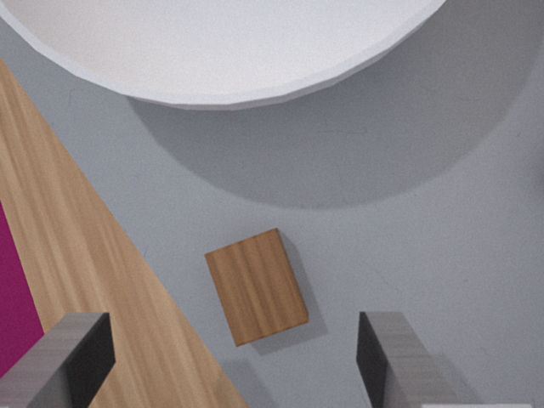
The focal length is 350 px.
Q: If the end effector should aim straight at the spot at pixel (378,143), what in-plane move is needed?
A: Aligning the claw with the spot at pixel (378,143) in the end effector's frame takes 5.7 centimetres to the right and 5.1 centimetres up.
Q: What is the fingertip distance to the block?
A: Straight-line range from the fingertips to the block: 3.5 centimetres.
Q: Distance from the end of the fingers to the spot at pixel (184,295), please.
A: The gap between the jaw tips and the spot at pixel (184,295) is about 5.9 centimetres.
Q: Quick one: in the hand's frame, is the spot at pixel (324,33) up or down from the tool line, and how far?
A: In the wrist view, the vertical jog that puts the tool tip in line with the spot at pixel (324,33) is 9.5 centimetres up.
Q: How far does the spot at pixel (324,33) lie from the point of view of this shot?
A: The camera depth at the spot at pixel (324,33) is 14.4 centimetres.
